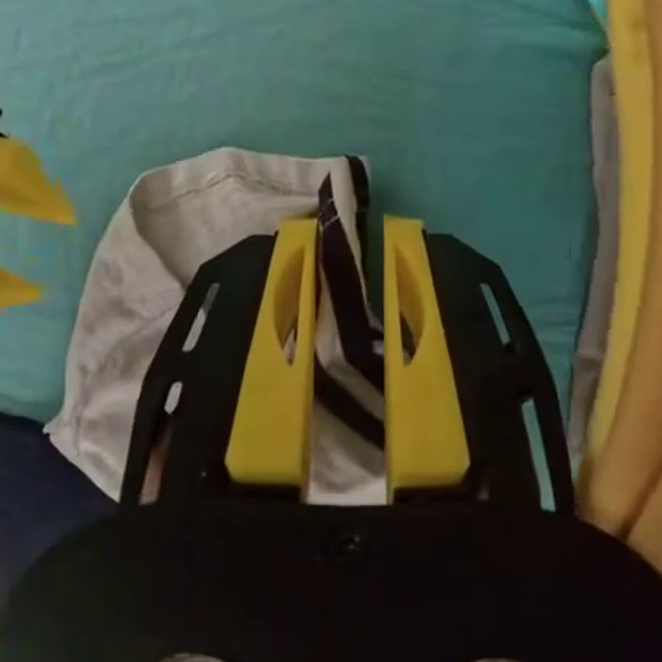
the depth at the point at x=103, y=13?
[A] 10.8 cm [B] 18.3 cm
[B]

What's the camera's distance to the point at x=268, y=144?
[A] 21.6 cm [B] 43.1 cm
[A]

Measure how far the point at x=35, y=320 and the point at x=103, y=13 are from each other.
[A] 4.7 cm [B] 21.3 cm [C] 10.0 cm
[B]

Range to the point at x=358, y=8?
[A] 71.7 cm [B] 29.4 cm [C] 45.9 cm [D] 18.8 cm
[D]

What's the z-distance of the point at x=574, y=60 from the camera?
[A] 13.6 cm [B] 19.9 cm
[B]

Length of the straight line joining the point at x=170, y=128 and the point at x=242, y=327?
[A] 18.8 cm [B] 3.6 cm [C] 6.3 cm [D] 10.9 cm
[A]

